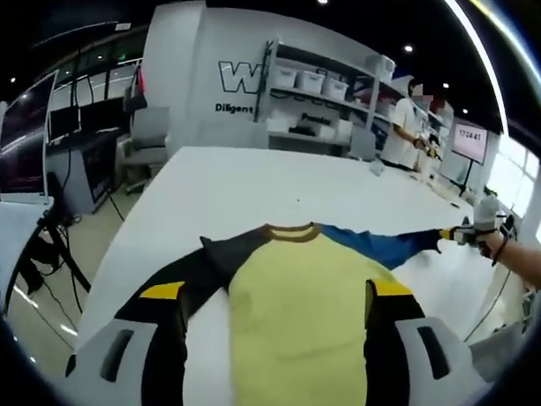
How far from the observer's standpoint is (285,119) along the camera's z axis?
6.652ft

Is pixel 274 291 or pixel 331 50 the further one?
pixel 331 50

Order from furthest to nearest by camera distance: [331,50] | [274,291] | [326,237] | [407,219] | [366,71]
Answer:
1. [331,50]
2. [366,71]
3. [407,219]
4. [326,237]
5. [274,291]

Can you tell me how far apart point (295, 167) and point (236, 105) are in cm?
199.0

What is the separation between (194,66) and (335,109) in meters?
2.27

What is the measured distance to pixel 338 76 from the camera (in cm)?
241.3

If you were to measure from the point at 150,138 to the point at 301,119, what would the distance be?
2.14m

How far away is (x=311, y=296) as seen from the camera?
0.906ft

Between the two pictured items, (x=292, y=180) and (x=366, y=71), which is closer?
(x=292, y=180)

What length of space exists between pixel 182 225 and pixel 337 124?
2.51 metres

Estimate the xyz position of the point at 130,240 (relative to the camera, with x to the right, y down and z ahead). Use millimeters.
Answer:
(-299, 81, 312)

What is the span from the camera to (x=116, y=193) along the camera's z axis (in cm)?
168.7

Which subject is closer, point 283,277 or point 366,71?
point 283,277

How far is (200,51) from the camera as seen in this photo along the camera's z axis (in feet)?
5.82

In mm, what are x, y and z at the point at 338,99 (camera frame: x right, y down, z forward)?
(860, -1307, 1998)

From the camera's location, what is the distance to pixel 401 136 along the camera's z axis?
4.008 feet

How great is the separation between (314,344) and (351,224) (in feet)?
1.19

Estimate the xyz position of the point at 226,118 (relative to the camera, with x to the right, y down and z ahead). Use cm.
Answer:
(-61.9, -117.9, 239.1)

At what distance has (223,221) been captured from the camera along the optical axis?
427 millimetres

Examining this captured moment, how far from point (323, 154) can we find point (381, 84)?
5.116 feet

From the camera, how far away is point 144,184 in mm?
1800

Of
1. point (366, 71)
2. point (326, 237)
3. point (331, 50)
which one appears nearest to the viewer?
point (326, 237)

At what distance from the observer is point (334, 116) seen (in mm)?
2745
